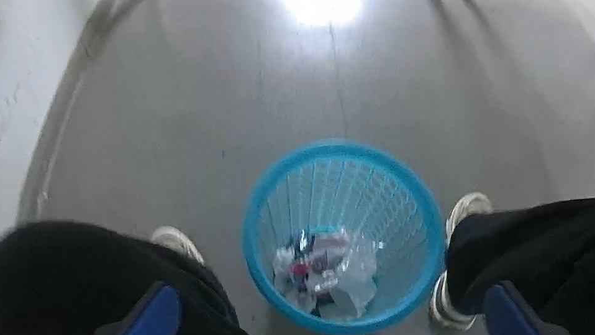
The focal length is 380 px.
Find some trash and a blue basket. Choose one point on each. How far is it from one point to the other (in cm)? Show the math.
Trash: at (323, 271), depth ≈ 62.1 cm
Blue basket: at (327, 184), depth ≈ 61.6 cm
Difference in the image plane ≈ 14.4 cm
Depth difference = 62.1 - 61.6 = 0.5 cm
Straight-line distance = √(difference in the image plane² + depth difference²) = √(14.4² + 0.5²) = 14.4 cm
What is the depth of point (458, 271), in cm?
58.2
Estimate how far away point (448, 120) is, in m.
0.943
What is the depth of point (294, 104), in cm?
90.0
